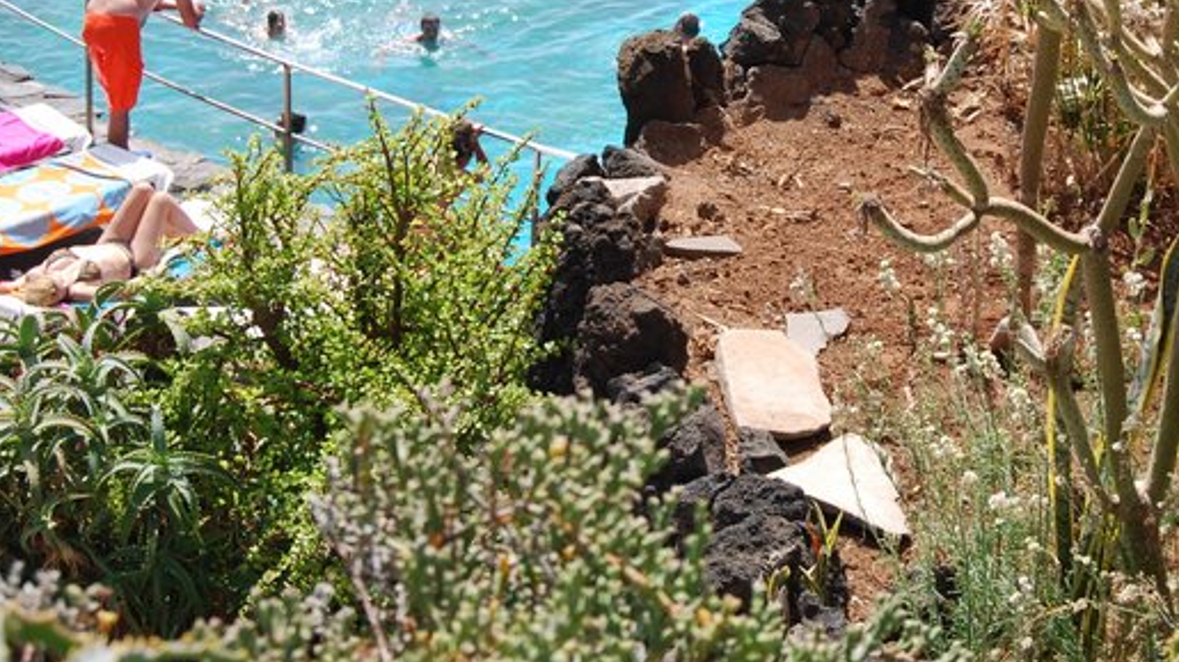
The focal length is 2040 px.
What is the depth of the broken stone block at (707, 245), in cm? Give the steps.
Edge pixels: (663, 248), (741, 244)
Actual span ≈ 26.1 cm
Apparent span = √((741 − 663)² + (248 − 244)²) = 78 px
Distance = focal length × actual span ÷ apparent span = 2040 × 26.1 ÷ 78 = 682.6 cm
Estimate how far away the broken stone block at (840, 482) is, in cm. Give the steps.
Edge pixels: (793, 460), (910, 536)
Actual span ≈ 36.2 cm
Apparent span = √((910 − 793)² + (536 − 460)²) = 140 px
Distance = focal length × actual span ÷ apparent span = 2040 × 36.2 ÷ 140 = 527.5 cm
